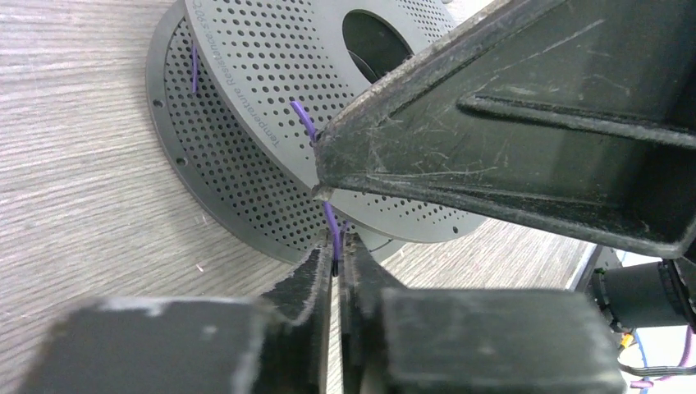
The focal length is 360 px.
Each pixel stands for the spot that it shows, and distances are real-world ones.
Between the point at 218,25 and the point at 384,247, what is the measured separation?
0.499 feet

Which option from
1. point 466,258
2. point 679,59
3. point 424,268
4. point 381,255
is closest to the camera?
point 679,59

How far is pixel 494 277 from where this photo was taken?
0.945 feet

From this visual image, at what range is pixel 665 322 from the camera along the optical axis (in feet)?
1.114

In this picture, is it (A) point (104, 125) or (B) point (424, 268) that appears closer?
(A) point (104, 125)

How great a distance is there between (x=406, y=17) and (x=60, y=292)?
0.213 metres

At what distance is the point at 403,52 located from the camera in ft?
0.674

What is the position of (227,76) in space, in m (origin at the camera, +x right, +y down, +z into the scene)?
(-0.039, -0.040, 0.116)

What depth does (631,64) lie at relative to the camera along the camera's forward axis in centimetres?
7.1

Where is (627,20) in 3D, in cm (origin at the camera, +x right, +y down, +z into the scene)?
(5.4, -3.4, 6.8)

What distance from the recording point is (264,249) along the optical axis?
0.170 meters

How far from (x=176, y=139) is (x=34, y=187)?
0.181 feet

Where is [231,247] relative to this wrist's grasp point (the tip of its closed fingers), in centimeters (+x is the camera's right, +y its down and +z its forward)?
(-5.1, 0.5, 1.6)

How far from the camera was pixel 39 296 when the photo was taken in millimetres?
119

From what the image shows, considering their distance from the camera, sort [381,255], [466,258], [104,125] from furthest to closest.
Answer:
1. [466,258]
2. [381,255]
3. [104,125]

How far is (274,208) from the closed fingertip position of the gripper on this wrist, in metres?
0.049

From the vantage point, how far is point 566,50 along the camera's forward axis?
7.0cm

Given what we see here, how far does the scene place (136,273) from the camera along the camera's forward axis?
139 millimetres

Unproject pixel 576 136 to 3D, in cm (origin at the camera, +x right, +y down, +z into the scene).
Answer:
(5.0, -1.3, 7.7)

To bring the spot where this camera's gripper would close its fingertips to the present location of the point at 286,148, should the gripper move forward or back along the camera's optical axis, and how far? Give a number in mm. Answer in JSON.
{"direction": "back", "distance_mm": 29}

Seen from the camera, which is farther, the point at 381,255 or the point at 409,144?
the point at 381,255

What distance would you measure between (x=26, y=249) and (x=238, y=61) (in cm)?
9.8

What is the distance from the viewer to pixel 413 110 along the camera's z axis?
0.076m

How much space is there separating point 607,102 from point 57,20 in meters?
0.207

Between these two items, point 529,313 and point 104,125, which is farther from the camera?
point 104,125

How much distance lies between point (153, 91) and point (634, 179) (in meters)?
0.187

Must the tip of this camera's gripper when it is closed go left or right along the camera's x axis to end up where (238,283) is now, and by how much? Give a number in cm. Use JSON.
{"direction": "left", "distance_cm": 4.7}
